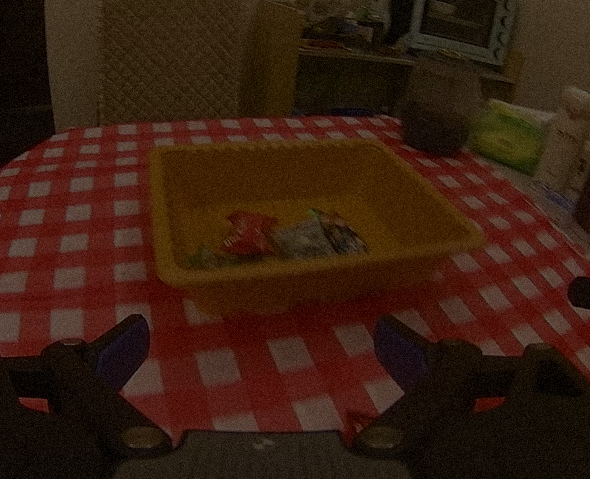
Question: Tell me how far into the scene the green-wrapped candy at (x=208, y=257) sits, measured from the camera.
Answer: 13.4 inches

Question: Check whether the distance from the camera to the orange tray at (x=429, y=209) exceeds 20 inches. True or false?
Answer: false

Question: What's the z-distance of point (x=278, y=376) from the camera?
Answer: 11.1 inches

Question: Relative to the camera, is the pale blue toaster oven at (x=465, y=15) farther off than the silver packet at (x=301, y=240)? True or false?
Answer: true

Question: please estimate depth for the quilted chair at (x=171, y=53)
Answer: 41.7 inches

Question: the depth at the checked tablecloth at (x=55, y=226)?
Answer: 14.8 inches

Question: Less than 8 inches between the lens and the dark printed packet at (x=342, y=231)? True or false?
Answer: false

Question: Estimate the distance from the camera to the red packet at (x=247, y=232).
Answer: 14.4 inches

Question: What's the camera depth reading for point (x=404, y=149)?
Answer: 25.6 inches

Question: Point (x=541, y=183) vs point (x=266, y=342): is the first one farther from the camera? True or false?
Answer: true

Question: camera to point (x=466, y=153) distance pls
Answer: 26.7 inches

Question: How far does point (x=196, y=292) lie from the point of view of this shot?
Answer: 11.2 inches

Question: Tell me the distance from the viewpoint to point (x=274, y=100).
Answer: 47.3 inches

